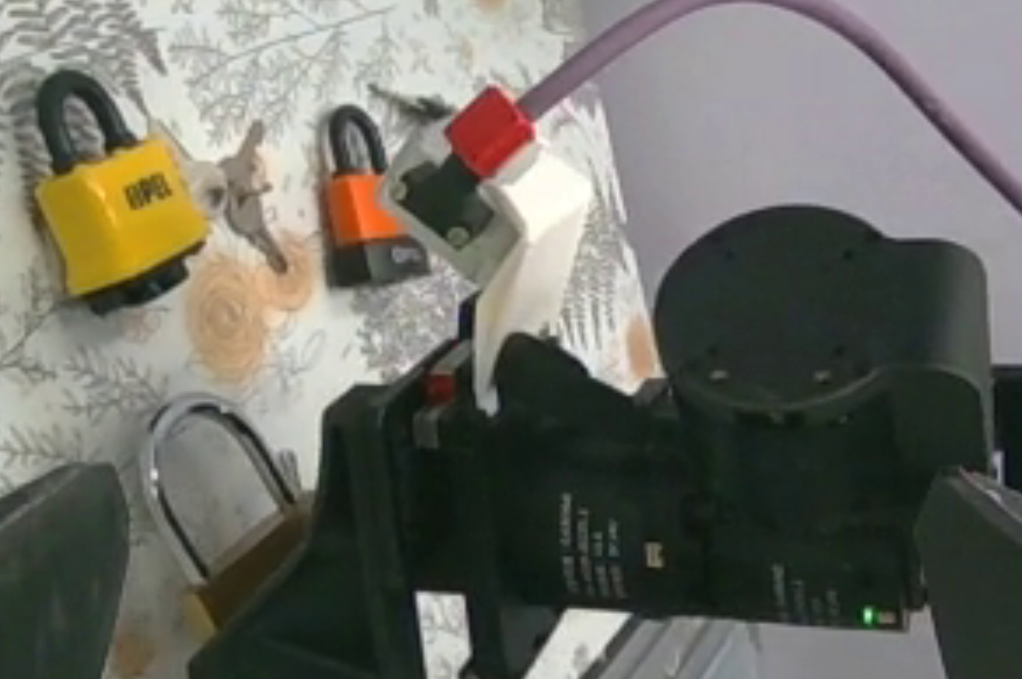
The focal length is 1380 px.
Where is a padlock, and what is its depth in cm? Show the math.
Pixel: (124, 218)
Edges: (72, 70), (151, 298)
Apparent span = √((151 - 72)² + (298 - 70)²) = 241 px
True span ≈ 7.2 cm
Depth = focal length · true span / apparent span = 1380 · 7.2 / 241 = 41.2 cm
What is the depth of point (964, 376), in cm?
27.8
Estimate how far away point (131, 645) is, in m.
0.416
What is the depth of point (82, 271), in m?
0.396
